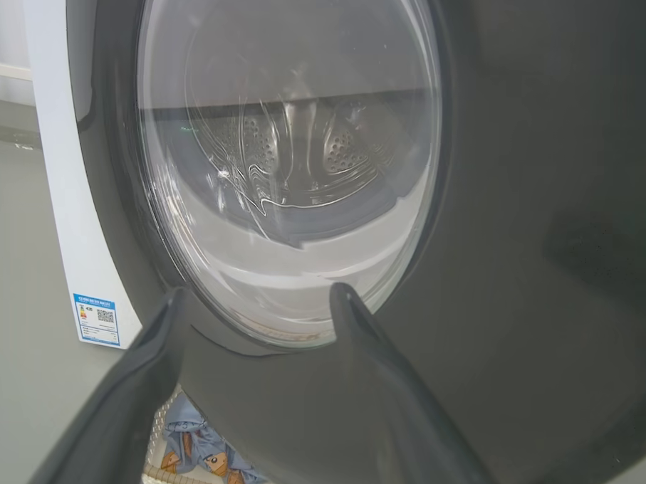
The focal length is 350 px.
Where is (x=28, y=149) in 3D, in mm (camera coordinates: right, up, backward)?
(-985, 313, -1030)

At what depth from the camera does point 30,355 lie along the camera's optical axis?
510mm

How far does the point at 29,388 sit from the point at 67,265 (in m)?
0.21

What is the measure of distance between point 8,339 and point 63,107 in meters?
0.44

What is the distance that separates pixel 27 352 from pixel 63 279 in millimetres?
181

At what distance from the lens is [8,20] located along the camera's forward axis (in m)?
0.90

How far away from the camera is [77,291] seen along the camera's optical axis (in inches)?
18.97

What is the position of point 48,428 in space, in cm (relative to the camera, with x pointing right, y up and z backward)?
(-38.3, -26.4, -44.2)

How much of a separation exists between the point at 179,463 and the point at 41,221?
2.250 feet

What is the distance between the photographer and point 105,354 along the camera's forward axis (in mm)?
557

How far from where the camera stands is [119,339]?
0.54 meters

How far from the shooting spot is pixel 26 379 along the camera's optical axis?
0.48 meters

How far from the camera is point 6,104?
1121 millimetres

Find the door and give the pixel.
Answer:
[254, 296]

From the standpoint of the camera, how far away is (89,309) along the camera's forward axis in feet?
1.65
